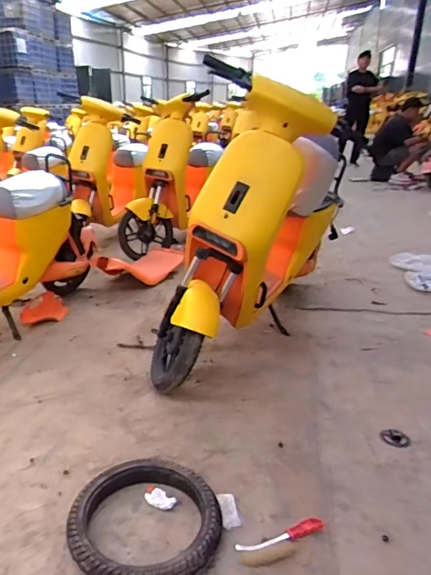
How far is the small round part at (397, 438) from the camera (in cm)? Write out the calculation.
Edge pixels: (379, 432), (411, 443)
Real size ≈ 10.2 cm
Size in the image = √((411 − 379)² + (443 − 432)²) = 34 px
Focal length ≈ 450 px
Depth = focal length × real size ÷ size in the image = 450 × 10.2 ÷ 34 = 135.0 cm
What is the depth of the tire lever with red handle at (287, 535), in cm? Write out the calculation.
Edge pixels: (240, 551), (323, 521)
Real size ≈ 20.5 cm
Size in the image = √((323 − 240)² + (551 − 521)²) = 88 px
Depth = focal length × real size ÷ size in the image = 450 × 20.5 ÷ 88 = 104.8 cm
